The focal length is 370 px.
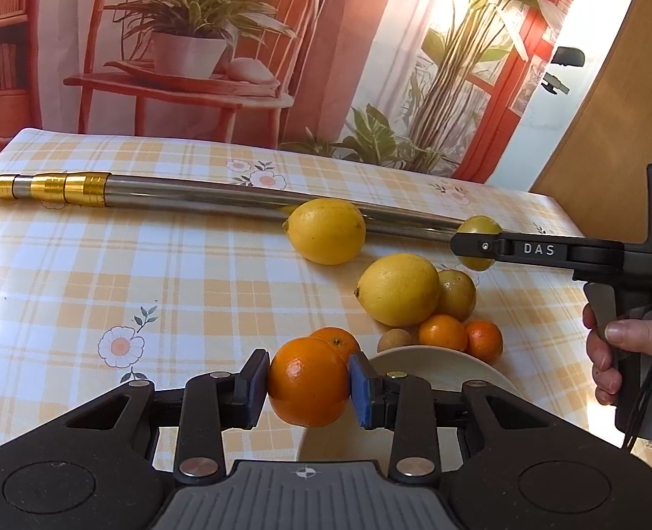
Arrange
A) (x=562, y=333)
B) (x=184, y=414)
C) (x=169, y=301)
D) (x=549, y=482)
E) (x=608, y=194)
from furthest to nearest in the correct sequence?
1. (x=608, y=194)
2. (x=562, y=333)
3. (x=169, y=301)
4. (x=184, y=414)
5. (x=549, y=482)

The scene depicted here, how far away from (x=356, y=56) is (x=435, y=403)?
2.216 feet

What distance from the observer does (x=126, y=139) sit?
37.4cm

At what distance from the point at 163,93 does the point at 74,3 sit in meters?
0.27

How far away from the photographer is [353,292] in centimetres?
30.0

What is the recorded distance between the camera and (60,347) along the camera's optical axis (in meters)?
0.19

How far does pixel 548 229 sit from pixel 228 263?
0.51 metres

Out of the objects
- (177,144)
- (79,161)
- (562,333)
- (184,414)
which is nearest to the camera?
(184,414)

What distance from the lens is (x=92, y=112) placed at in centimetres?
59.5

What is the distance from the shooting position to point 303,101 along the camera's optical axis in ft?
2.21

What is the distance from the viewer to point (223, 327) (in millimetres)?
241

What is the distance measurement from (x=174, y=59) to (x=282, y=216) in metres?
0.48

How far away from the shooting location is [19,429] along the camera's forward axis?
14.1 cm

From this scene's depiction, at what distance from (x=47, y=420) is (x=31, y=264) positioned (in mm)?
130

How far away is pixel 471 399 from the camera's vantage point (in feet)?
0.28

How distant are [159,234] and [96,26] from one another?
1.754ft

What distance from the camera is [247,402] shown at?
0.326 feet

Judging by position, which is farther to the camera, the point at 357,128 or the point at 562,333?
the point at 357,128

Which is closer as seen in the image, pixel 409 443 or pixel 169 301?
pixel 409 443

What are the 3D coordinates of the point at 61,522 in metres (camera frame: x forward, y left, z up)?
(0.035, 0.041, -0.040)

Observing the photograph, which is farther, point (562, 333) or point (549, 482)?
point (562, 333)

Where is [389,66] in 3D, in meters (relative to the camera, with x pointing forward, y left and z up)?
(0.630, -0.127, 0.383)

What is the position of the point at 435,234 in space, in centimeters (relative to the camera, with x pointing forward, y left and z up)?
(36.9, -11.4, 3.1)
